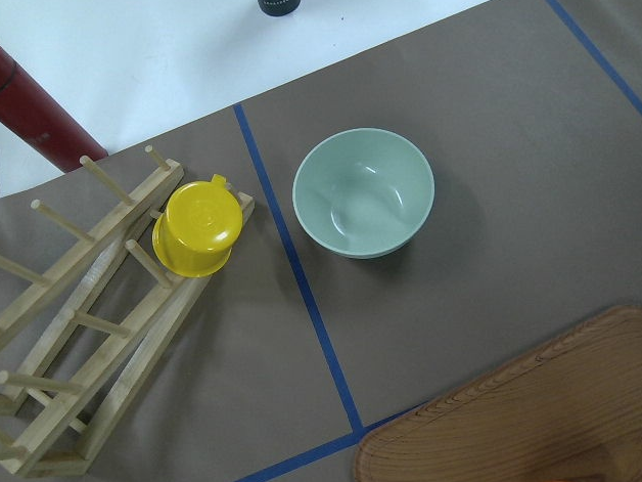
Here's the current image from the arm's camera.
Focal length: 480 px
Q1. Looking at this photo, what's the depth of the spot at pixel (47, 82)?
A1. 78 centimeters

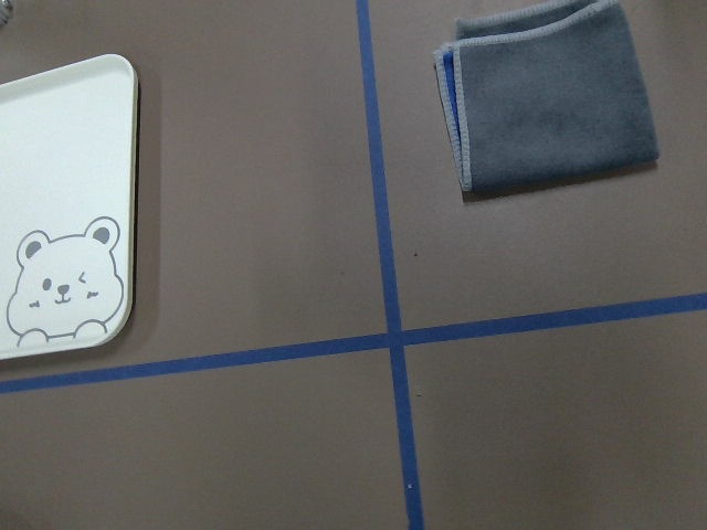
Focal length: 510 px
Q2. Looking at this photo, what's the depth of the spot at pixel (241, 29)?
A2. 45 centimeters

